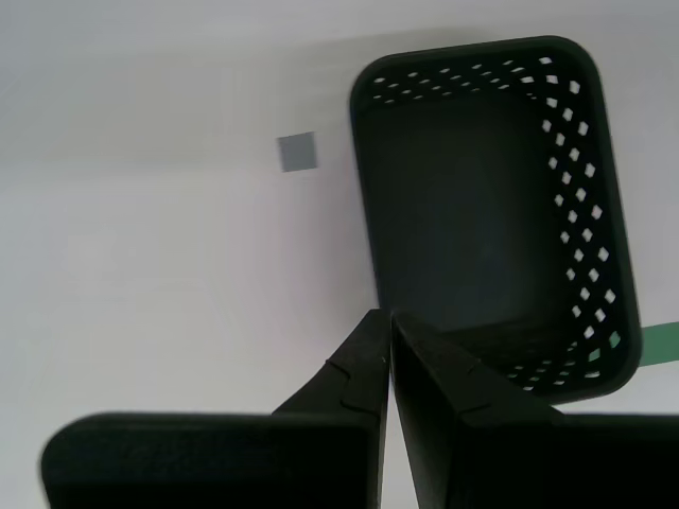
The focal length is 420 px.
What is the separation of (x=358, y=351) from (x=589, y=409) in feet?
0.86

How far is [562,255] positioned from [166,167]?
0.829ft

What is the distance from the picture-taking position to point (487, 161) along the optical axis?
26.4 cm

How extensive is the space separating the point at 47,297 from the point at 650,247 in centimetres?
38.3

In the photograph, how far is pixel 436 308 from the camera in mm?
263

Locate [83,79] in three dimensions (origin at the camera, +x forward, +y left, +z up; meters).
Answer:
(0.250, 0.161, 0.109)

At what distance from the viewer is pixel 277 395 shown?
26.2 cm

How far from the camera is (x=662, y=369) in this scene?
27.1cm

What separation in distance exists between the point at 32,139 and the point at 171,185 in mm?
86

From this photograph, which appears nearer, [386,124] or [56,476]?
[56,476]

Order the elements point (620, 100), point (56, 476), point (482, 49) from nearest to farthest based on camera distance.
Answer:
point (56, 476), point (482, 49), point (620, 100)

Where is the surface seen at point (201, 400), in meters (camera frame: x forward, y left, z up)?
(0.259, 0.092, -0.089)

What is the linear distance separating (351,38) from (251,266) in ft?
0.51

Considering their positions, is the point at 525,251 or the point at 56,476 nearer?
the point at 56,476

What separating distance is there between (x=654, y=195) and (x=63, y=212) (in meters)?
0.38

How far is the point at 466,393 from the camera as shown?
0.06 meters

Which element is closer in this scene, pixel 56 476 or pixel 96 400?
pixel 56 476

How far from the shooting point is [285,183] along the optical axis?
26.0 cm

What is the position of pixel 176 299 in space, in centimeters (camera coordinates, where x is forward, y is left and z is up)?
(25.7, 10.6, -2.6)

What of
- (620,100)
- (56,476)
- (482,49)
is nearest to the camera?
(56,476)

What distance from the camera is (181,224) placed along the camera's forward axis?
0.842ft

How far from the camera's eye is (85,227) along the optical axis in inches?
9.94

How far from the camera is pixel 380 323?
0.302 feet
